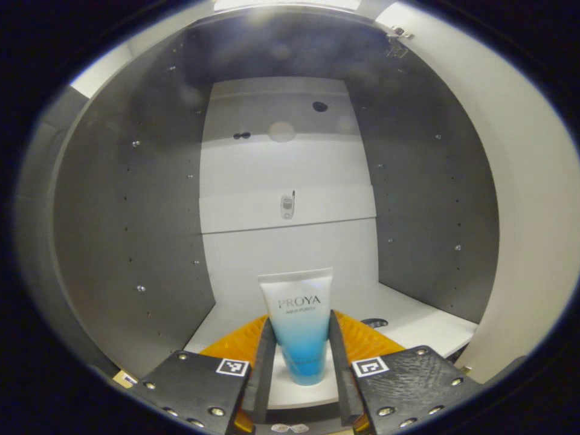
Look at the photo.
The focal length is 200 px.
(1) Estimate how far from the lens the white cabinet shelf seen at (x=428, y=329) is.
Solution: 16.4 centimetres.
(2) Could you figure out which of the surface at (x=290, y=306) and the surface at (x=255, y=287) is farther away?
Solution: The surface at (x=255, y=287).
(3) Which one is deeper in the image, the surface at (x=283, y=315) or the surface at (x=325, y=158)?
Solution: The surface at (x=325, y=158).
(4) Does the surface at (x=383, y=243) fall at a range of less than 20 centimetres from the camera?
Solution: No.
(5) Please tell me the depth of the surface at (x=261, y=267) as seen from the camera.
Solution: 36.8 centimetres.
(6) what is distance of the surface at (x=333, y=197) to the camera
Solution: 39.8 centimetres.
